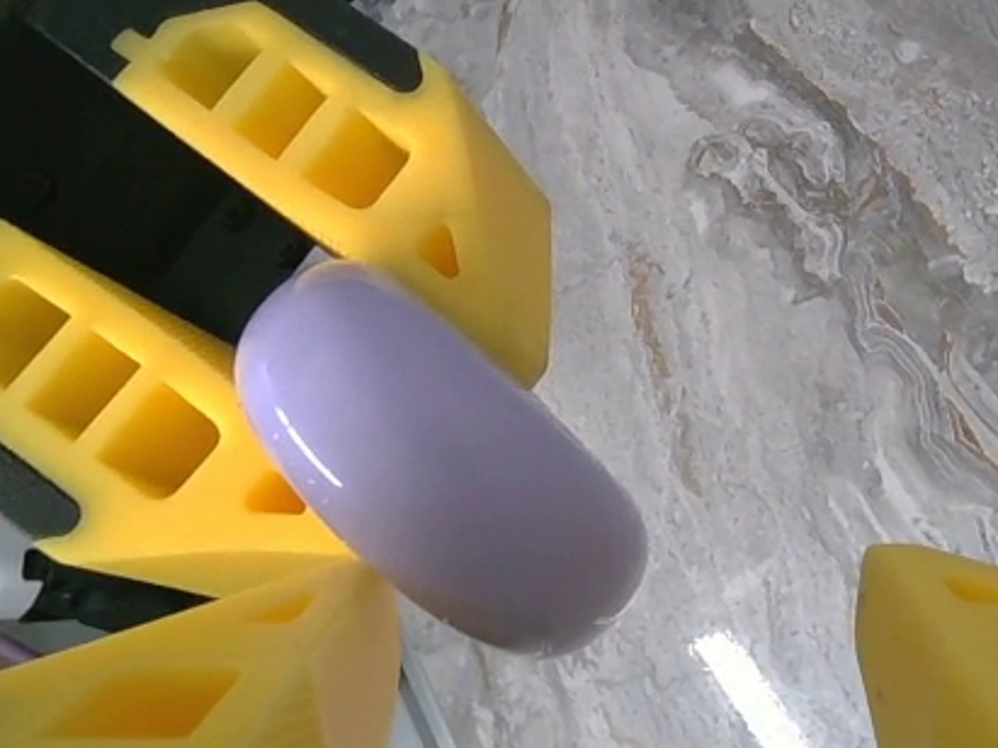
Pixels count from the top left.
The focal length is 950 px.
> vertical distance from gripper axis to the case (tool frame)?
1.7 cm up
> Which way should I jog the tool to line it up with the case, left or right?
Left
